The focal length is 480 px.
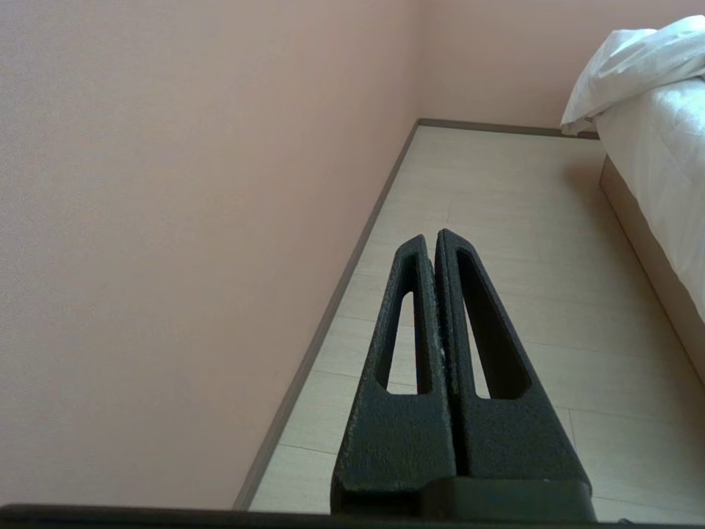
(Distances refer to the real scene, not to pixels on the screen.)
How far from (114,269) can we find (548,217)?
1.560 meters

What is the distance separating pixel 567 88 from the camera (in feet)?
7.773

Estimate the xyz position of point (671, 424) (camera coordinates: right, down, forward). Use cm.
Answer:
(64.6, 32.4, 90.5)

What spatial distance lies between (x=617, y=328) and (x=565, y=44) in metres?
1.707

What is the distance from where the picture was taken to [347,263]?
134.3cm

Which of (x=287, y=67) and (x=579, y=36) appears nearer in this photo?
(x=287, y=67)

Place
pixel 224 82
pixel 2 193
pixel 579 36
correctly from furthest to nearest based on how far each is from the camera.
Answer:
1. pixel 579 36
2. pixel 224 82
3. pixel 2 193

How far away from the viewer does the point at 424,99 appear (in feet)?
8.433

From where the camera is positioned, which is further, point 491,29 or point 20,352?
point 491,29

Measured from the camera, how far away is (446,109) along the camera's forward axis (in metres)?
2.573

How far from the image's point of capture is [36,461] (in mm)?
381

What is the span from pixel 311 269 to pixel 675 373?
853 mm

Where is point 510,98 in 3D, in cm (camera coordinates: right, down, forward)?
(83.5, -87.8, 246.5)

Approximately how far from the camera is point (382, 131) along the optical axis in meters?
1.613

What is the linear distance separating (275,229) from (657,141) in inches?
33.37

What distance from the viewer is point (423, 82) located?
2523mm

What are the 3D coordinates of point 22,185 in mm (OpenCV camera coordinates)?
(-225, -54, 344)

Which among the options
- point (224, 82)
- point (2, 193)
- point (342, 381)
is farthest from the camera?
point (342, 381)

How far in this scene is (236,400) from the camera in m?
0.731

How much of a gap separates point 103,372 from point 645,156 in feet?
3.830

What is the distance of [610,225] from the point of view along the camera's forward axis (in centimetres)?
161.6

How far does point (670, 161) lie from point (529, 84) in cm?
168.4

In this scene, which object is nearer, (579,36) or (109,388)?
(109,388)
